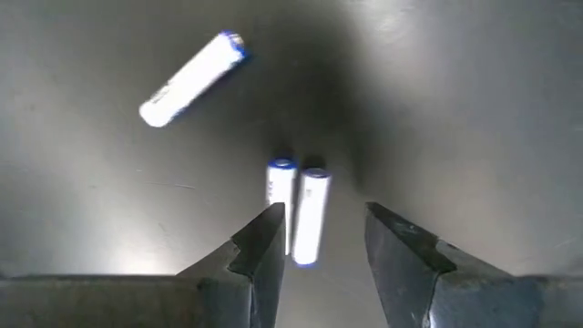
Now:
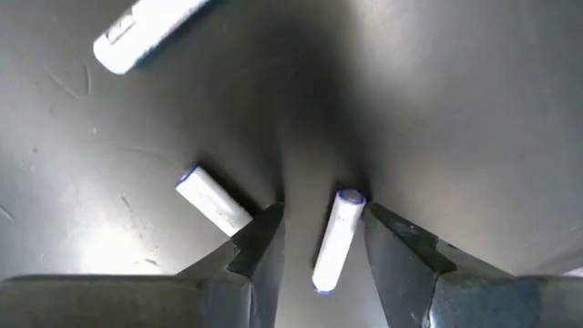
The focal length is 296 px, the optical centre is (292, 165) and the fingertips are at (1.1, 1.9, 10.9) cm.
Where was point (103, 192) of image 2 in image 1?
[143, 220]
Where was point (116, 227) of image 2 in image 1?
[152, 249]
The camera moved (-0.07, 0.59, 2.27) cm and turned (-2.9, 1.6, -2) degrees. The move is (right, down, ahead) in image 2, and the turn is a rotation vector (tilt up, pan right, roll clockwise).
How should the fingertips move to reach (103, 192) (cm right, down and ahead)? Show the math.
Match in image 1: (143, 220)
Lens distortion: small
With the camera's turn undone = (143, 220) rotated by (2.9, -1.6, 2) degrees = (132, 200)
Shift in x = 132 - 103 = 29 px
Pixels from centre = 132 - 292 = -160 px
Depth = (focal length * move right - pixels from centre * move ahead) / shift = (296 * (-0.07) - (-160) * 2.27) / 29 = (-20.72 - (-363.2)) / 29 = 342.48 / 29 = 11.8 cm
Right of the camera: about -7.7 cm
Down from the camera: about 1.1 cm
Offset = (right, down, depth) - fingertips = (-7.7, 1.1, 11.8) - (1.1, 1.9, 10.9) = (-8.8, -0.8, 0.9) cm
Between the fingers? no
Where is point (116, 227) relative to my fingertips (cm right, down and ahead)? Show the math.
Match in image 1: (152, 249)
Lens distortion: small
With the camera's turn undone = (152, 249) rotated by (2.9, -1.6, 2) degrees = (141, 229)
Shift in x = 141 - 116 = 25 px
Pixels from centre = 141 - 292 = -151 px
Depth = (focal length * move right - pixels from centre * move ahead) / shift = (296 * (-0.07) - (-151) * 2.27) / 25 = (-20.72 - (-342.77)) / 25 = 322.05 / 25 = 12.9 cm
Right of the camera = (x - centre x) * depth / focal length = (116 - 292) * 12.9 / 296 = -7.7 cm
Down from the camera = (y - centre y) * depth / focal length = (227 - 165) * 12.9 / 296 = 2.7 cm
Offset = (right, down, depth) - fingertips = (-7.7, 2.7, 12.9) - (1.1, 1.9, 10.9) = (-8.8, 0.8, 2.0) cm
Between the fingers? no
